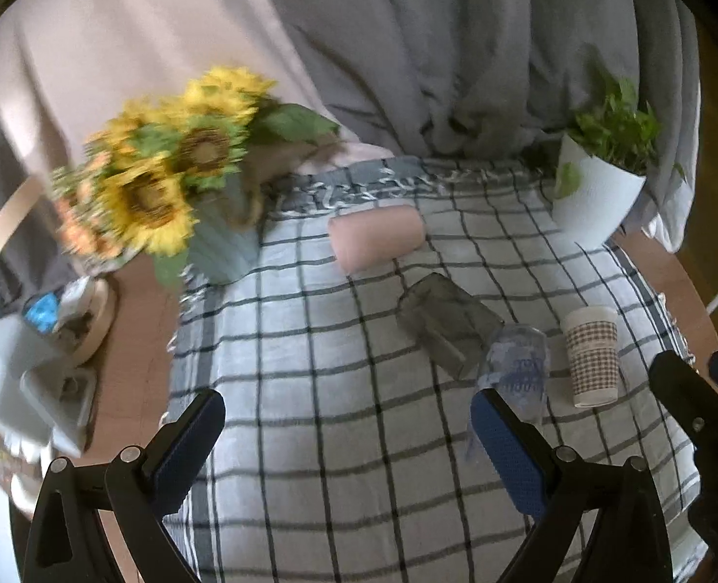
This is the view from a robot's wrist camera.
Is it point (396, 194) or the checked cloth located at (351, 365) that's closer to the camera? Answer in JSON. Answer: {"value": "checked cloth located at (351, 365)"}
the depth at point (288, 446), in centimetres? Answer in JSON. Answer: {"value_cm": 25.9}
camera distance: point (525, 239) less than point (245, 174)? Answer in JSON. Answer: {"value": false}
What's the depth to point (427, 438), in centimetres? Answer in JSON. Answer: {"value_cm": 25.3}
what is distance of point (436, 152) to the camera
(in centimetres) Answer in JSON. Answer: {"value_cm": 46.1}
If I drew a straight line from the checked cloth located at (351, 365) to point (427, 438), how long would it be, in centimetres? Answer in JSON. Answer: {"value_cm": 10.8}
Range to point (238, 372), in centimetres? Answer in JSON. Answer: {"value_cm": 31.1}
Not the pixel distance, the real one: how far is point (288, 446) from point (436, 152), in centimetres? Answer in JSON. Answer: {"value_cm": 48.0}
